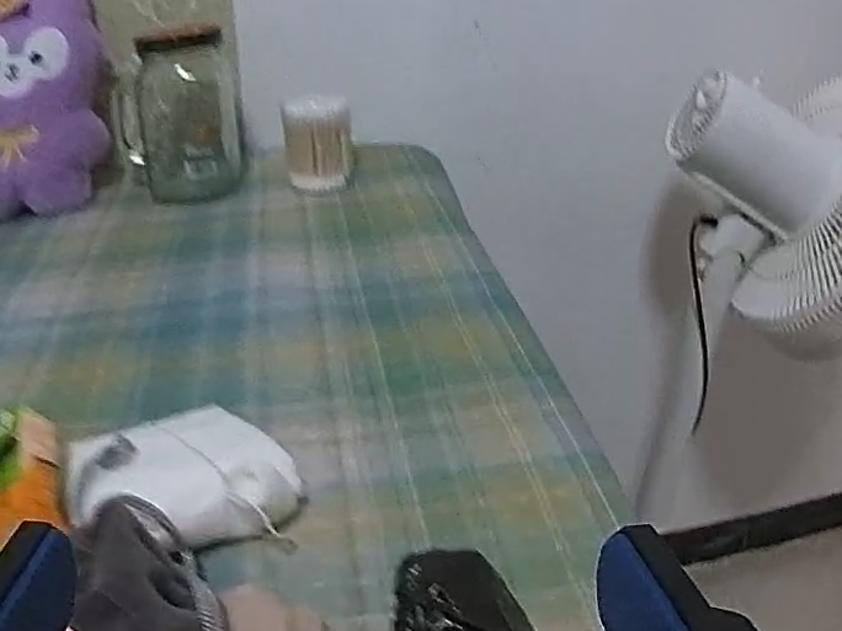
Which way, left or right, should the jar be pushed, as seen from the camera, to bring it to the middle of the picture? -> right
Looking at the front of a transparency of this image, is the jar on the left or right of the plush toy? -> right
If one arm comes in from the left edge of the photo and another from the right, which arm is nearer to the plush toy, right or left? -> left
